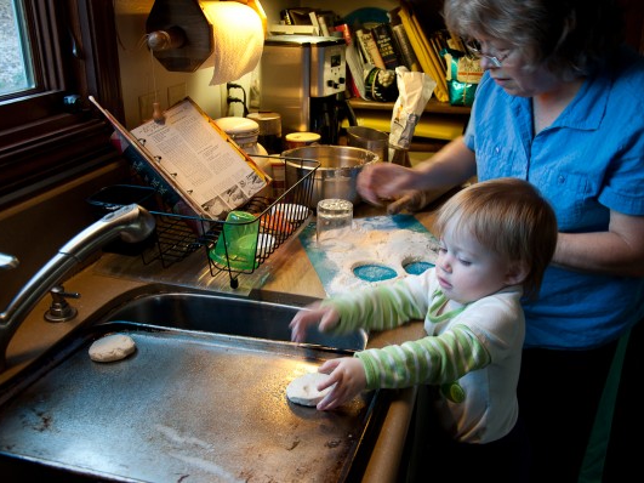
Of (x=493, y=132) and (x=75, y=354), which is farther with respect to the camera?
(x=493, y=132)

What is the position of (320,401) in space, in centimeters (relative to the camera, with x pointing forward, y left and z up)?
(86, 0, -22)

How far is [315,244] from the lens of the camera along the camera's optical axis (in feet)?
4.54

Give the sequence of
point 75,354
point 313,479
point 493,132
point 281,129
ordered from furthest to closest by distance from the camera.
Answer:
point 281,129
point 493,132
point 75,354
point 313,479

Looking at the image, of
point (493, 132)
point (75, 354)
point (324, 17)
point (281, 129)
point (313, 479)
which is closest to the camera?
point (313, 479)

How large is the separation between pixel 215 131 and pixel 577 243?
0.80 meters

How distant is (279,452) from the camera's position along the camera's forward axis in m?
0.78

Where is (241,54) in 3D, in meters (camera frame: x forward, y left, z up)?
(1.48, 0.19, 0.44)

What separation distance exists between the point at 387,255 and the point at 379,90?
3.56ft

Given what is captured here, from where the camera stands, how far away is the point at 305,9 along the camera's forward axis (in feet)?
7.47

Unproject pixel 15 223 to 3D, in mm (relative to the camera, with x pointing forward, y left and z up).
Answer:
(1040, 504, 29)

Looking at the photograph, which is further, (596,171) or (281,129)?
(281,129)

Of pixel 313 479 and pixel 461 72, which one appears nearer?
pixel 313 479

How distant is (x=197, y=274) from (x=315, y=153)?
0.62m

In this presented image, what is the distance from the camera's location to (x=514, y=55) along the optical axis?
97 cm

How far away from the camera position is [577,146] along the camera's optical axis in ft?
3.36

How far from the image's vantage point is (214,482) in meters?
0.73

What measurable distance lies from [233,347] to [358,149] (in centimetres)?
85

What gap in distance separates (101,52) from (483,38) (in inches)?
28.0

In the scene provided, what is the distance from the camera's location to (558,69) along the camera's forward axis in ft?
3.23

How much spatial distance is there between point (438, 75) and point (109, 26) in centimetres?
137

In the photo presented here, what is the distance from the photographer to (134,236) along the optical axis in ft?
3.18

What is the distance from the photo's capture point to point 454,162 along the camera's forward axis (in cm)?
135
